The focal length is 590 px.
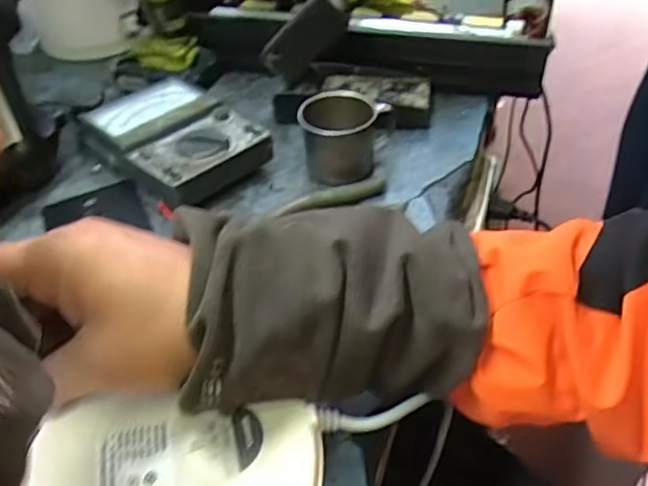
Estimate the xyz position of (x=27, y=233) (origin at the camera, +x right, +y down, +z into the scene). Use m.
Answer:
(-0.268, -0.008, 0.534)

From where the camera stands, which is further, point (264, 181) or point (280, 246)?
point (264, 181)

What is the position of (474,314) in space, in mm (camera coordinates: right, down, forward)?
(74, 35, 289)

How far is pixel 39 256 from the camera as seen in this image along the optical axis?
25.7 cm

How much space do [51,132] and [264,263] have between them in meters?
0.369

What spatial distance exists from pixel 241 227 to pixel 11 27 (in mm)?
334

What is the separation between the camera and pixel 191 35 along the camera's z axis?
67.9 cm

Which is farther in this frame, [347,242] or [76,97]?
[76,97]

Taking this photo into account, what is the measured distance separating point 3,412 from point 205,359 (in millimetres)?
134

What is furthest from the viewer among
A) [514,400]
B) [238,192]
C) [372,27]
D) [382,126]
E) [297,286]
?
[372,27]

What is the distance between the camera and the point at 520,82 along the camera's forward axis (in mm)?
627

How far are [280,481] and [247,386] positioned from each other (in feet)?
0.159

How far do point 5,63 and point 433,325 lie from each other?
0.403 meters

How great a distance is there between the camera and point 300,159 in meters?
0.588

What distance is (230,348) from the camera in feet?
0.847

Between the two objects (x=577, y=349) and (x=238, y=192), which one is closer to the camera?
(x=577, y=349)

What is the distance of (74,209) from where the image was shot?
547 mm

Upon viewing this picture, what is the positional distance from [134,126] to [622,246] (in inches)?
17.36

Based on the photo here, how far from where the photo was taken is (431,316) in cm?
28.7

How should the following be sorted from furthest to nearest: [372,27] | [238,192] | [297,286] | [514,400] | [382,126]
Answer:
1. [372,27]
2. [382,126]
3. [238,192]
4. [514,400]
5. [297,286]

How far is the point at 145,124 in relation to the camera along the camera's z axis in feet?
1.846

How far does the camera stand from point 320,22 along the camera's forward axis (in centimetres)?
60.9

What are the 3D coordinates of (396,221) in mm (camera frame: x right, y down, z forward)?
(39, -12, 316)
